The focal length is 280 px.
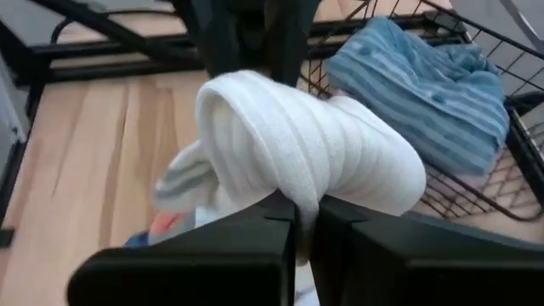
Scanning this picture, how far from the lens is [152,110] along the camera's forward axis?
44.0cm

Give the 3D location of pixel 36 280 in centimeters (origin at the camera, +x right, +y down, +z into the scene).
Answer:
(-28.5, 15.2, 33.1)

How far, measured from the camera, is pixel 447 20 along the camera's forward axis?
50.5cm

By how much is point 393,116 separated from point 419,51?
135 mm

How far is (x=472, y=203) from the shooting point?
1.221ft

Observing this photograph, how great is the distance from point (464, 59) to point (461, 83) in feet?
0.24

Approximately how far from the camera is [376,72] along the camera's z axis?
30.6cm

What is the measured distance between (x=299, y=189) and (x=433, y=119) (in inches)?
10.34

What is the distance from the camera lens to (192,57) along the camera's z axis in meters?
0.46

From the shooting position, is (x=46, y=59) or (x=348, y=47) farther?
(x=46, y=59)

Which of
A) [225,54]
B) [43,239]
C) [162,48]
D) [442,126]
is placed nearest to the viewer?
[225,54]

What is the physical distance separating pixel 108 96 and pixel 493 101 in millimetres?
534

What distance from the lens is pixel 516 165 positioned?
1.316 feet

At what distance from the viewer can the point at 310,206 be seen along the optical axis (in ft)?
0.29

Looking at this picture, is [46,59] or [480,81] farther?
[46,59]

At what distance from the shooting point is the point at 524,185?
387 millimetres

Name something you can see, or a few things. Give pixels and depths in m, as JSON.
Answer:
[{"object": "white cloth", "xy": [299, 191], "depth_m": 0.090}]

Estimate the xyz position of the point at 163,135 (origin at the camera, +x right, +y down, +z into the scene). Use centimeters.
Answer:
(-16.4, -2.9, 41.9)
